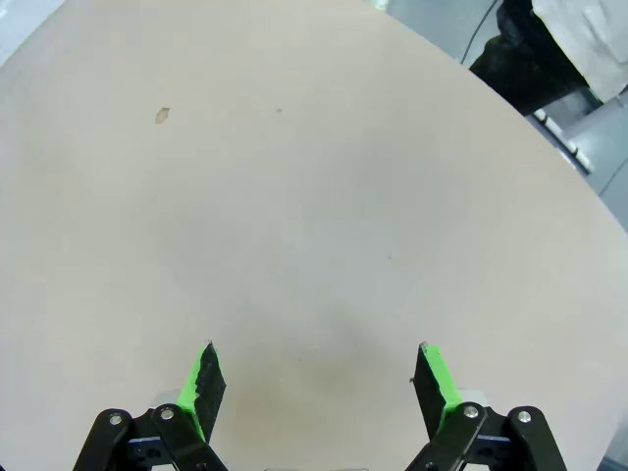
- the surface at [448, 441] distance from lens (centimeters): 7.7
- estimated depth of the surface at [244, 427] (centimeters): 22.7
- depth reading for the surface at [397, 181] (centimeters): 27.8
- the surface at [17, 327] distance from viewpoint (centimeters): 20.8
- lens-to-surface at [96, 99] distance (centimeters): 25.0
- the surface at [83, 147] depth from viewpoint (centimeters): 24.1
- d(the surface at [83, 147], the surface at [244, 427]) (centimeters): 25.3
